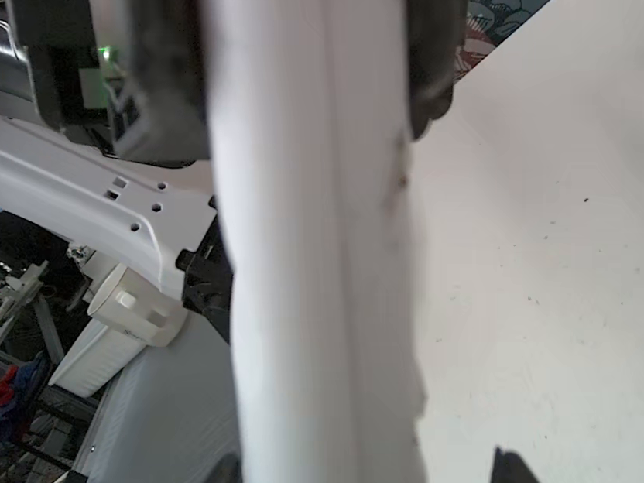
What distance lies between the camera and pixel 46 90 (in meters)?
0.12

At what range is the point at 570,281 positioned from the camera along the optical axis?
0.31 meters

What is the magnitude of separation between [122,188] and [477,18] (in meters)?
0.46

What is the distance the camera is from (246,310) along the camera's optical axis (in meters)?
0.05

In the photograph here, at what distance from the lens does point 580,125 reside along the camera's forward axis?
369mm

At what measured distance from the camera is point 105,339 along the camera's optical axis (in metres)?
0.84

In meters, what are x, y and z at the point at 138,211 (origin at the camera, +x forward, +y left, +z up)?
(0.333, 0.110, 0.019)

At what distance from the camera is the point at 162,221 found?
0.34 m

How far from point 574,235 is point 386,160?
320 mm

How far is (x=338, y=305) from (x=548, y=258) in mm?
319

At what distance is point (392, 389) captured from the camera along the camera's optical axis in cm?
5.2

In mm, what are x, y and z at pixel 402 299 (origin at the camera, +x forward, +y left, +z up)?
(49, -8, -5)

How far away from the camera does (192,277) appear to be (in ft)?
1.16
